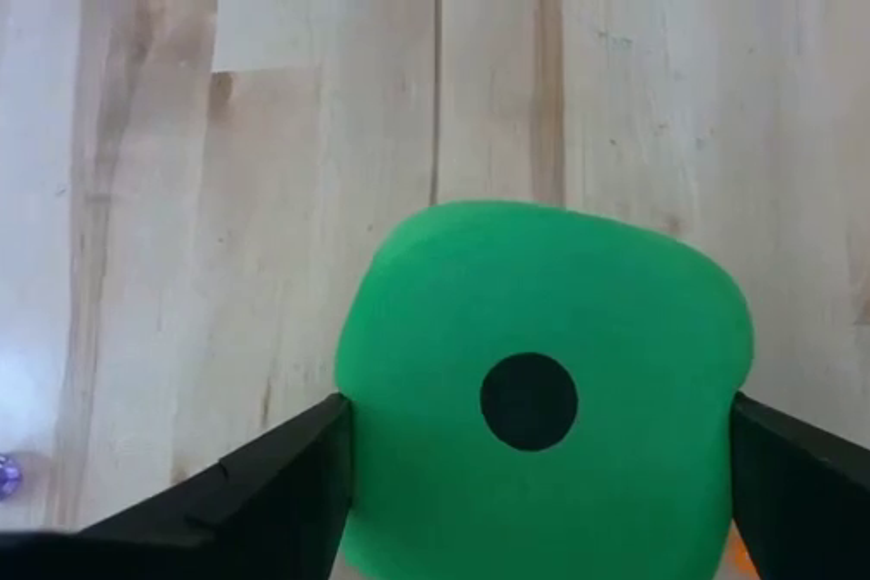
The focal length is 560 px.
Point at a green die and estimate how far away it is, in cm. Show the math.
Pixel: (546, 406)
Edge pixels: (345, 392), (728, 443)
Size in pixels = sqrt((728 - 345)^2 + (443 - 392)^2) = 386 px
Actual size: about 6.8 cm
Distance = focal length * actual size / size in pixels = 560 * 6.8 / 386 = 9.9 cm
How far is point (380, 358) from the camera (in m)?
0.10
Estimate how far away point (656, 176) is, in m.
0.18
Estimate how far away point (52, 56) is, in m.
0.21
